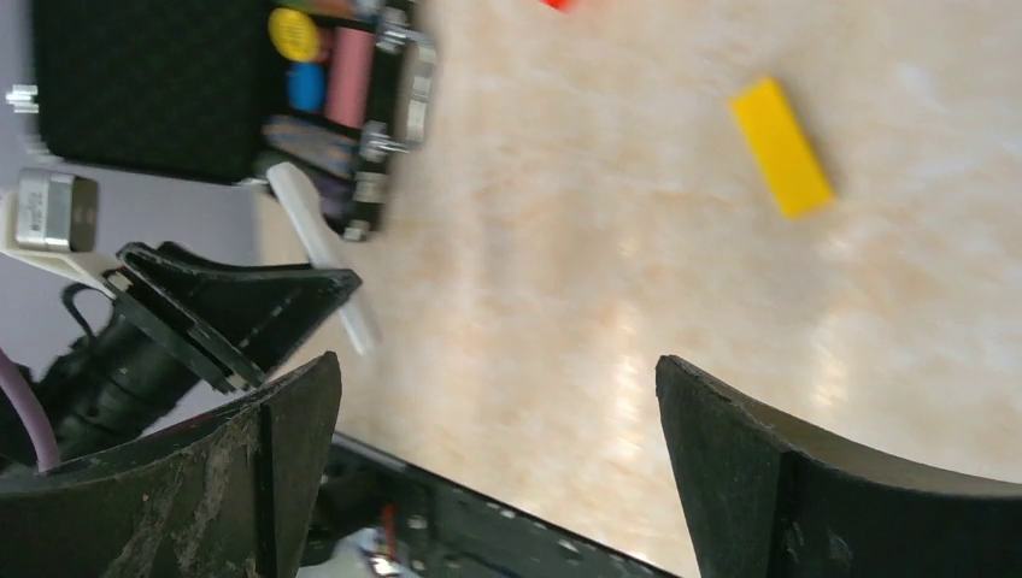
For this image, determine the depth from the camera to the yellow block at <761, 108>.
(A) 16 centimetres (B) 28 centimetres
(B) 28 centimetres

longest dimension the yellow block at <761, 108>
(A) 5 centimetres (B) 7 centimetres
(B) 7 centimetres

